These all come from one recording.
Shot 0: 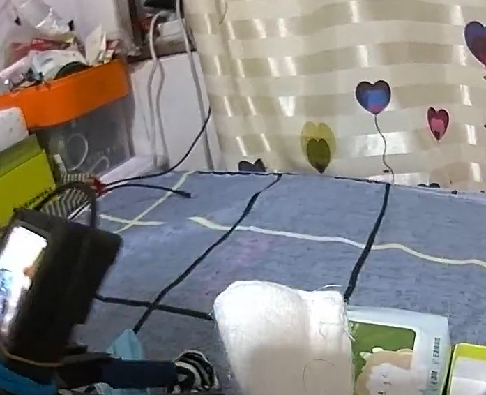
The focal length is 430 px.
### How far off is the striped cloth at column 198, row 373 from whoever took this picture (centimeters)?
28.0 cm

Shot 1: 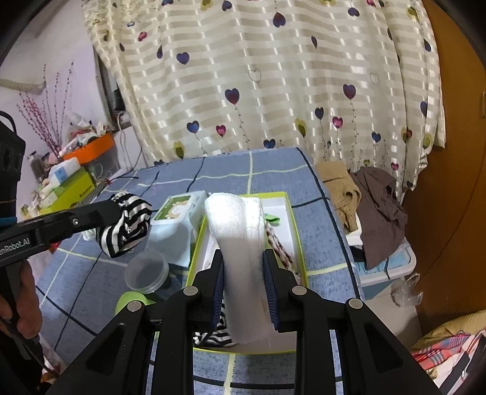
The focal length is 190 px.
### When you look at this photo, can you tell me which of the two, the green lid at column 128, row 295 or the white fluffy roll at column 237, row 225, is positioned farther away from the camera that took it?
the green lid

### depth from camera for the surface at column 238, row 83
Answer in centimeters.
56.0 cm

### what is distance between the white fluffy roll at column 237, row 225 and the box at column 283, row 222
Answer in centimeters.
23.7 cm

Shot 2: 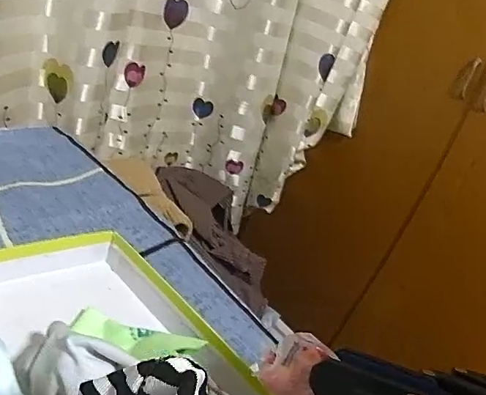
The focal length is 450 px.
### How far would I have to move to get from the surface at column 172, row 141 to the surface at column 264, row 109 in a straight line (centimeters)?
21.7 cm

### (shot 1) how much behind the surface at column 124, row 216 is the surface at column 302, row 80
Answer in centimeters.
37.8 cm

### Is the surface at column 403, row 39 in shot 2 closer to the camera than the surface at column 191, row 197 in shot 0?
no

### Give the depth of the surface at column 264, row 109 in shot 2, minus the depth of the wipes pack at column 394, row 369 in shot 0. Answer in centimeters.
80.8 cm

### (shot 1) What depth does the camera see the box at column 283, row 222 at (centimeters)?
34.0 cm

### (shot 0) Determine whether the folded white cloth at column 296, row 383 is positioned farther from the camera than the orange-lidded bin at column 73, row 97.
no

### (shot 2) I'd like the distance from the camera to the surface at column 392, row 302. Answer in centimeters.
100.8 cm

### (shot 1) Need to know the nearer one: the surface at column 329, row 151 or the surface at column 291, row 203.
the surface at column 291, row 203

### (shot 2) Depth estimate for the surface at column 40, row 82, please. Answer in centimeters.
68.4 cm

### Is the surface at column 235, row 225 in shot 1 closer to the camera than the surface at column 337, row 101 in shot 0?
yes

